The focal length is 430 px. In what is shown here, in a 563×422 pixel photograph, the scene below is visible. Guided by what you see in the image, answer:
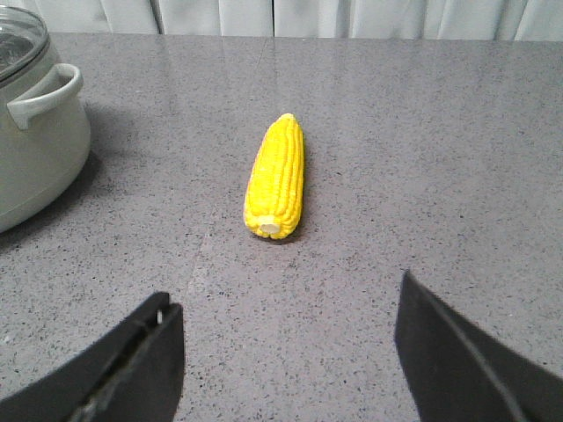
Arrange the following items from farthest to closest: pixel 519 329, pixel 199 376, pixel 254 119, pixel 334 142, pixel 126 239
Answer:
1. pixel 254 119
2. pixel 334 142
3. pixel 126 239
4. pixel 519 329
5. pixel 199 376

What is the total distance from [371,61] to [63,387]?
2.149ft

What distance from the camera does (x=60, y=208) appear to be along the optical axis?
0.429 m

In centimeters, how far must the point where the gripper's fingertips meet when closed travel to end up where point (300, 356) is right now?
20.9

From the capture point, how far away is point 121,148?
1.653ft

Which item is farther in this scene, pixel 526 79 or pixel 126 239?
pixel 526 79

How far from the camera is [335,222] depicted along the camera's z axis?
0.407 m

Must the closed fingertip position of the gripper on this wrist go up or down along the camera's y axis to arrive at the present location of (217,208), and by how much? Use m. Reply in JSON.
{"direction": "up", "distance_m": 0.024}

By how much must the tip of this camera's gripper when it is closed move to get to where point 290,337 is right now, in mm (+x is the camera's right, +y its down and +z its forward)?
(6, 69, 204)

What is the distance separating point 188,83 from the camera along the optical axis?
0.617m

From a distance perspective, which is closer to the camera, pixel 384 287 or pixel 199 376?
pixel 199 376

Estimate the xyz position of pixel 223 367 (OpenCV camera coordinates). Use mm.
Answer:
(-39, 117, 305)

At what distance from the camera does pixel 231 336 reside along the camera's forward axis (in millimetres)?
323

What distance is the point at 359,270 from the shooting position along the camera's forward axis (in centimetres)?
36.5

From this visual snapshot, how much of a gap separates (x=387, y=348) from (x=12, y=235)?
345 mm

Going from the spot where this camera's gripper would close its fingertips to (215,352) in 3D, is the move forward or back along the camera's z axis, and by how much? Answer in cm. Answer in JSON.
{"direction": "forward", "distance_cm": 19.7}

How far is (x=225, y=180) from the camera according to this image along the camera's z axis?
1.500ft

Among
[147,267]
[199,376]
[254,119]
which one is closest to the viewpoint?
[199,376]

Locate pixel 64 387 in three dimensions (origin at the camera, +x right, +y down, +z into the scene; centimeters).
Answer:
(-3.5, 3.1, 7.2)

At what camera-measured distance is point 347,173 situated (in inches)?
18.19

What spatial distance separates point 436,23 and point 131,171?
533mm

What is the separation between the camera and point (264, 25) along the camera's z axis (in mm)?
725

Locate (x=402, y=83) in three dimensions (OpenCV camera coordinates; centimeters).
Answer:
(17.1, -16.2, 60.3)

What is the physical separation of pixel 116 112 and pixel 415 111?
0.383m

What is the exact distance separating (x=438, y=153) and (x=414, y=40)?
0.310 metres

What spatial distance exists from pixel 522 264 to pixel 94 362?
0.374 m

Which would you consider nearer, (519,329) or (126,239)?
(519,329)
